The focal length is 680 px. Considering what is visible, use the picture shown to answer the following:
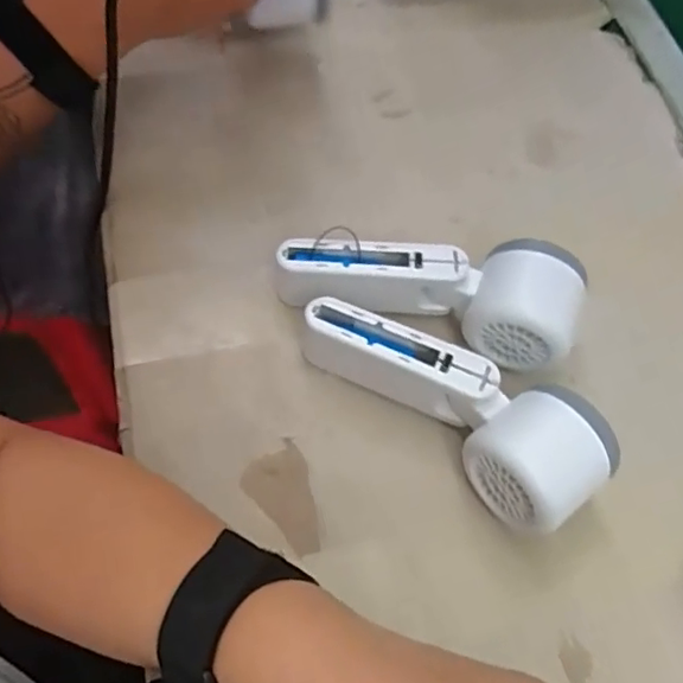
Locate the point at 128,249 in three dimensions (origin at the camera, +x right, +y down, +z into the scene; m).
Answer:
(-0.127, -0.055, 0.407)

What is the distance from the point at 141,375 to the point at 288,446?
0.089 meters

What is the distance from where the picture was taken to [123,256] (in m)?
0.405

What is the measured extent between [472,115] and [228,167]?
0.177 m

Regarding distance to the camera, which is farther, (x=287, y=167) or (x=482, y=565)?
(x=287, y=167)

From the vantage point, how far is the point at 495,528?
35.0 cm

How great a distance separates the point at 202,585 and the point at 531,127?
0.381 m

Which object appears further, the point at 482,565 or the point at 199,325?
the point at 199,325

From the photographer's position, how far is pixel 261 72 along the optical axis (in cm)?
48.8

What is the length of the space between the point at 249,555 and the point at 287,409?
0.128m

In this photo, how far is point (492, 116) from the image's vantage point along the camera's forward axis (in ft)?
1.587

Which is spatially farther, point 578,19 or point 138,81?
point 578,19

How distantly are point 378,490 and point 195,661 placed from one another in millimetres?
140

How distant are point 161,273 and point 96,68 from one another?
118 millimetres

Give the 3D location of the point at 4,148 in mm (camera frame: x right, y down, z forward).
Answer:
(-181, -103, 367)

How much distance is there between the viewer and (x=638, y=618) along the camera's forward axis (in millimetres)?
336

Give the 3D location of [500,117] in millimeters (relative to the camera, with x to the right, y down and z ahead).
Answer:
(113, -158, 483)

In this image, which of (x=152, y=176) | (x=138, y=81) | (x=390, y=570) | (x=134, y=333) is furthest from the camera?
(x=138, y=81)

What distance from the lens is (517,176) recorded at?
0.463 meters

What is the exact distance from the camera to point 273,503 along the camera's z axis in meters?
0.348

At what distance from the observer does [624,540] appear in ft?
1.157

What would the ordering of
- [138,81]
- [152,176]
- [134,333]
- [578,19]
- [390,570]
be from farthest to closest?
[578,19] → [138,81] → [152,176] → [134,333] → [390,570]

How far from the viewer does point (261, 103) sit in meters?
0.470
